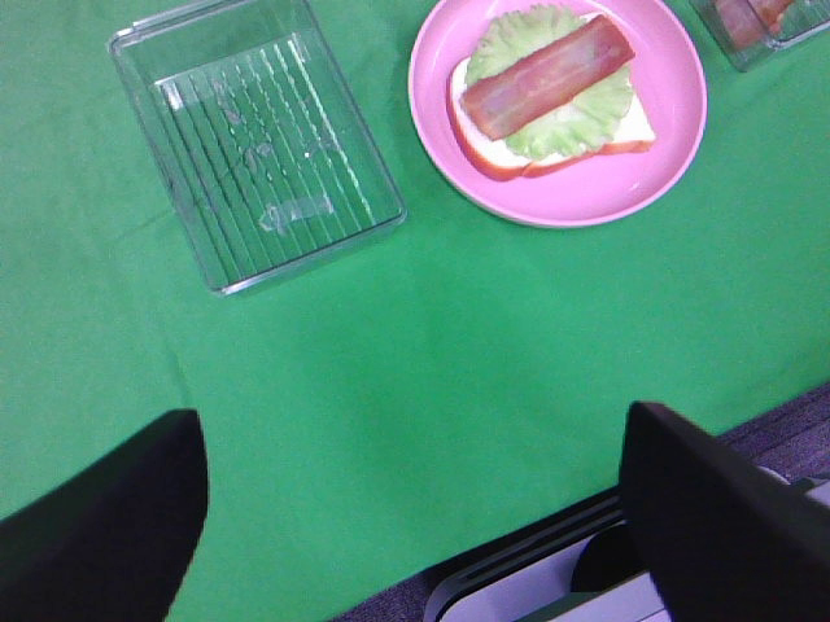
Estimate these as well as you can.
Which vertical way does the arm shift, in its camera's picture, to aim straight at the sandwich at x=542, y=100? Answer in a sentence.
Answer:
For the jaws to point directly at the sandwich at x=542, y=100, the camera frame direction is up.
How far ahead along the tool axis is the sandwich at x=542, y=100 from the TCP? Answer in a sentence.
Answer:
In the gripper's forward direction, the gap from the tips to the sandwich at x=542, y=100 measures 0.362 m.
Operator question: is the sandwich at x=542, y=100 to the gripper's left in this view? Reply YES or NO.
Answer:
NO
